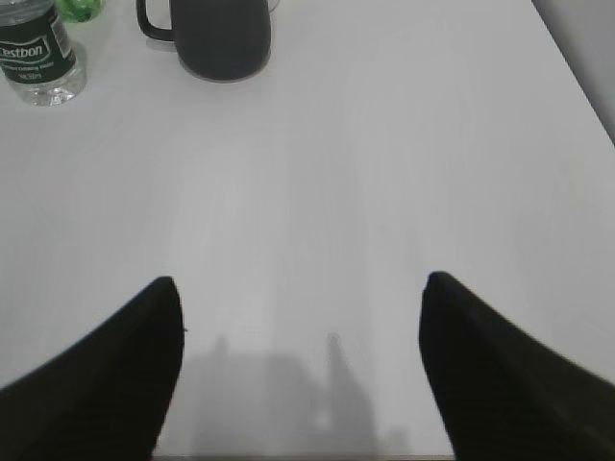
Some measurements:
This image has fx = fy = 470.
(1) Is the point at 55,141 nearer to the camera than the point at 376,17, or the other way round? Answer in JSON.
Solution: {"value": "point at 55,141"}
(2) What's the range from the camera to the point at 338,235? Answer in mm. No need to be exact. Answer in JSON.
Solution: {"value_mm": 336}
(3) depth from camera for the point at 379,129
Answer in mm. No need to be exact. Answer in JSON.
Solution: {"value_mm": 401}
